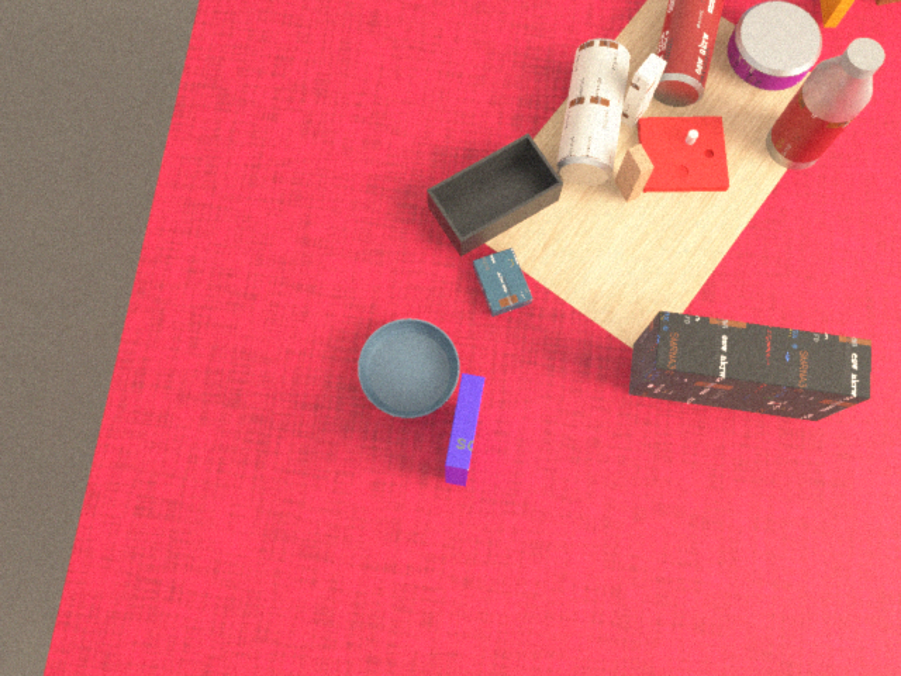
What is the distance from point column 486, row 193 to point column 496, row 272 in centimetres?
~8.7 cm
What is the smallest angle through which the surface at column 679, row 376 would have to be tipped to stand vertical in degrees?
~2 degrees
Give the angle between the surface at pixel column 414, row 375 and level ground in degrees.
~0 degrees
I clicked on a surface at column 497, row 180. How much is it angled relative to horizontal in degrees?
~1 degree
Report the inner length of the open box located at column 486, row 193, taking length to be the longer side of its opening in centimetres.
~10.5 cm
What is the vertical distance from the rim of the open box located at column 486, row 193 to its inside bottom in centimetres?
~3.6 cm
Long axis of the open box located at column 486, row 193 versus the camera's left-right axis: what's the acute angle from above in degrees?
~31 degrees
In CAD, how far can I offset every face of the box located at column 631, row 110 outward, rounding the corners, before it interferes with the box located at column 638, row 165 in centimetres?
~5.2 cm
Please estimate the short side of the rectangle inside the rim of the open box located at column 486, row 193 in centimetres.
~5.4 cm
